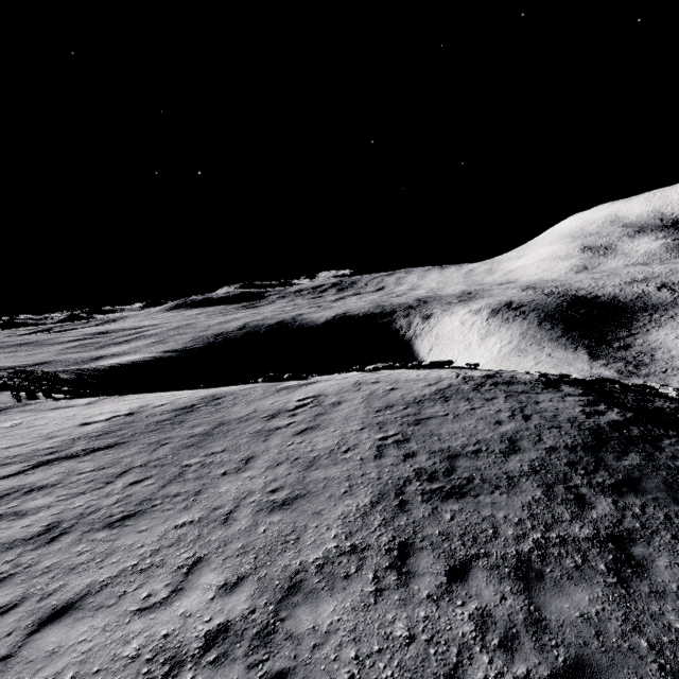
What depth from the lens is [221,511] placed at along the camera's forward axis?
325 inches

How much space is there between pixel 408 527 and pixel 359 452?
11.2ft

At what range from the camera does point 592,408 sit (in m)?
13.3

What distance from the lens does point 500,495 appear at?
811 centimetres

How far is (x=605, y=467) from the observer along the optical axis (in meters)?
9.07

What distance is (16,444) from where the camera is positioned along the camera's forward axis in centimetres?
1480

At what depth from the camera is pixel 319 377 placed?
2205cm

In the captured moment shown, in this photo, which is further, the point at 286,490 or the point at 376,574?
the point at 286,490

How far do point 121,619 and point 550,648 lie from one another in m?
6.72

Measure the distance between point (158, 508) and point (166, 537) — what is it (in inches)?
53.4

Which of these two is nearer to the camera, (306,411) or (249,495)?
(249,495)

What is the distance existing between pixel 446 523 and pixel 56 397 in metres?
33.3

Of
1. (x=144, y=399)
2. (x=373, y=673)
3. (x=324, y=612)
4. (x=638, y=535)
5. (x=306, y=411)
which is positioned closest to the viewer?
(x=373, y=673)

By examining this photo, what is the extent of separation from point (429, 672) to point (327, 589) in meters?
1.95

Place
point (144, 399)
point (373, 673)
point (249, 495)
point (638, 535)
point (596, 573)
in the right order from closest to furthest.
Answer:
point (373, 673) < point (596, 573) < point (638, 535) < point (249, 495) < point (144, 399)

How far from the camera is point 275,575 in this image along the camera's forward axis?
247 inches

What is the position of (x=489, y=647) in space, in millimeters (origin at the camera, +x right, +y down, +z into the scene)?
(2131, 4376, 4820)

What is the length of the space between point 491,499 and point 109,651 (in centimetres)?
771

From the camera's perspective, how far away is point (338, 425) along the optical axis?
1259 cm

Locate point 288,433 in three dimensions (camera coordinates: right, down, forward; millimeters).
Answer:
(-1887, 3444, 12453)

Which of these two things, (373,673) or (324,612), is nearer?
(373,673)

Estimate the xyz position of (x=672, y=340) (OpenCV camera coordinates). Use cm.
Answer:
(5404, 9, 5516)

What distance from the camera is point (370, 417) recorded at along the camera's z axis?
515 inches
